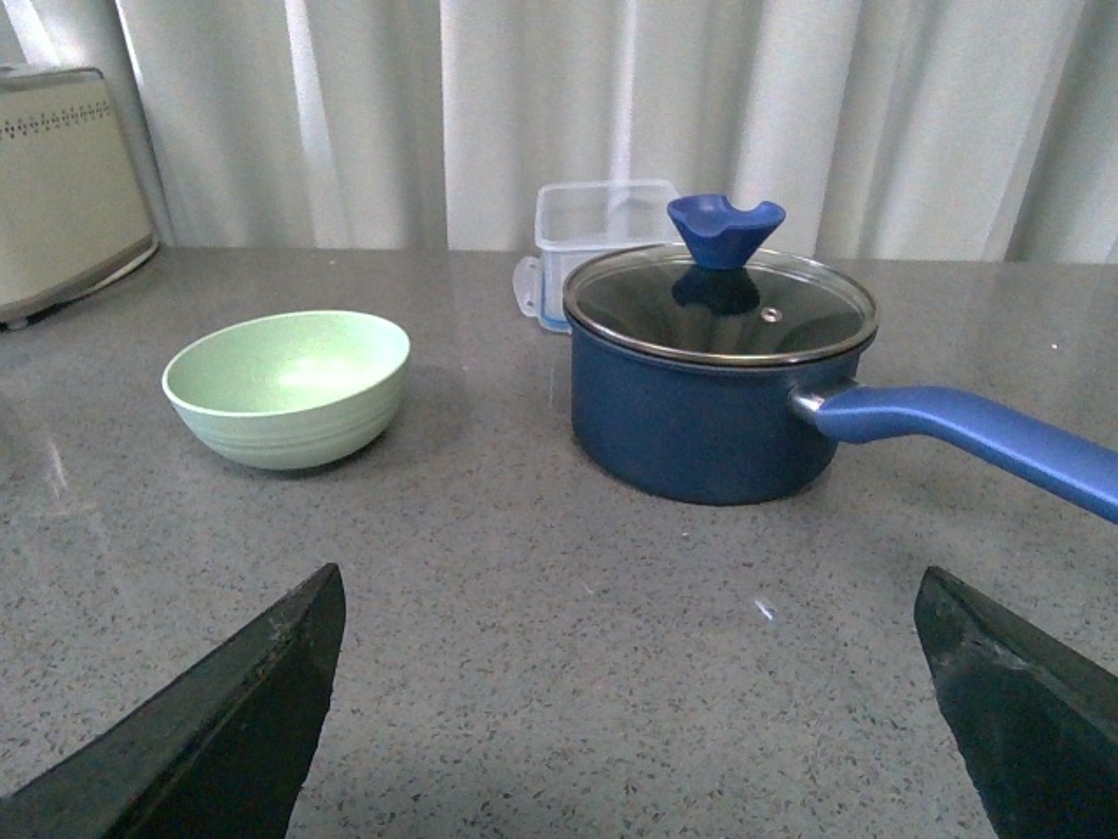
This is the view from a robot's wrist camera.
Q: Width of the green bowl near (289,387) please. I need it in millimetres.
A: I'd put it at 122 millimetres.
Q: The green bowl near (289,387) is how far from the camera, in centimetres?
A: Somewhere near 44.4 centimetres.
